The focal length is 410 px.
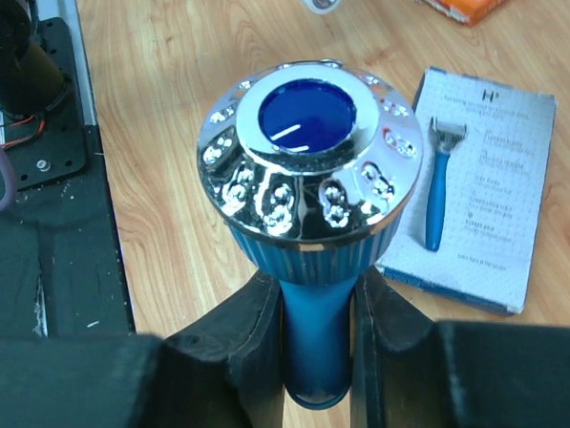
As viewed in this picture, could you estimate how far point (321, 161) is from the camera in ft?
0.22

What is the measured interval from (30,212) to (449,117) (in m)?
0.37

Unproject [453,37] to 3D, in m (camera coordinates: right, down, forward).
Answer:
(0.174, -0.182, 0.408)

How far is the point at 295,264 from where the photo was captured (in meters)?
0.07

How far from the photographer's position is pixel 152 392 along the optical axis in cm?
3.7

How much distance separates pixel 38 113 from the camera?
0.40 metres

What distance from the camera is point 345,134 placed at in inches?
2.78

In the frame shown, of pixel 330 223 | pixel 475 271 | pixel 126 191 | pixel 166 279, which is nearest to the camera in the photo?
pixel 330 223

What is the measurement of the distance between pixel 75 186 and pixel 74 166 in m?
0.02

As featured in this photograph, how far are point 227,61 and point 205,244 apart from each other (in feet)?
0.64

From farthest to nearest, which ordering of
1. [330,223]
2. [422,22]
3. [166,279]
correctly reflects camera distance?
[422,22], [166,279], [330,223]

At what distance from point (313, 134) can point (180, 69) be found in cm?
39.6

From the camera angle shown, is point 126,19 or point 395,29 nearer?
point 395,29

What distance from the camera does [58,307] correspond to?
1.110 ft

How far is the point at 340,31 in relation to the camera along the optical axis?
0.43m

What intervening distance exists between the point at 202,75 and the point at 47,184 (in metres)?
0.18

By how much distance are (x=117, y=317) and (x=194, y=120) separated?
0.19 m

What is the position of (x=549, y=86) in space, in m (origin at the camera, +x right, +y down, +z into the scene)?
(0.256, -0.123, 0.374)

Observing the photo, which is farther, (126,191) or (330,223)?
(126,191)

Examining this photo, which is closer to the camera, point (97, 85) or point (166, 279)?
point (166, 279)

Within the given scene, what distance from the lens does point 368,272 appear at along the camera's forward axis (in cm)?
11.7

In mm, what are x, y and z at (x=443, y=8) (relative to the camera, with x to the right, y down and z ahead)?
(166, -215, 414)

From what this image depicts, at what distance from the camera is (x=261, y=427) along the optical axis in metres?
0.08
